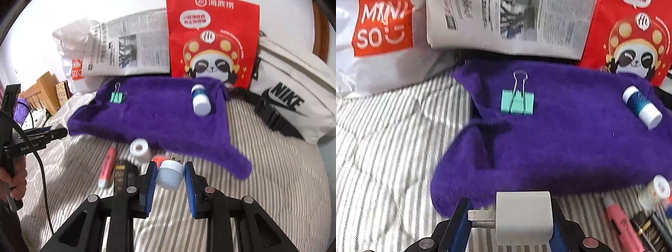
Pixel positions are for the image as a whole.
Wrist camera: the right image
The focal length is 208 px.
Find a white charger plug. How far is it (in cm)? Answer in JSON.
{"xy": [523, 219], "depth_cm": 9.5}
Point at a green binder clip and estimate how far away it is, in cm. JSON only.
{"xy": [518, 101], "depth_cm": 25.7}
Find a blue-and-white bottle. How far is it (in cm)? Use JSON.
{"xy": [642, 103], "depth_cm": 27.9}
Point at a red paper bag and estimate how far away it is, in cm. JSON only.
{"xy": [639, 12], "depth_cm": 24.4}
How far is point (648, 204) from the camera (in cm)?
18.7
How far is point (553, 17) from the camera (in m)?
0.264
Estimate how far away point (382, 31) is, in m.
0.184
